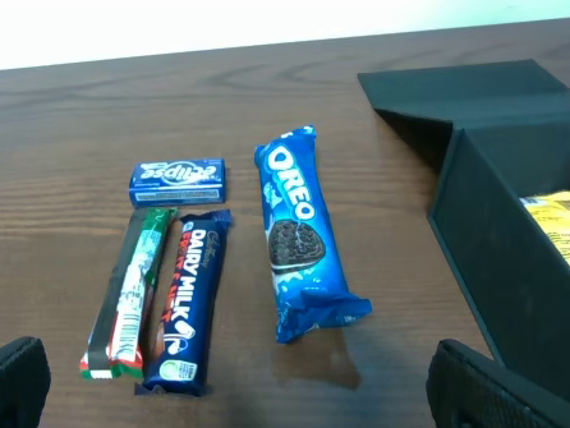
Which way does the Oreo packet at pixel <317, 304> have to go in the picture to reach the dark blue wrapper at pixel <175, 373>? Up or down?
down
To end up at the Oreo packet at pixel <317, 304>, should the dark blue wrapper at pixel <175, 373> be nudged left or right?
right
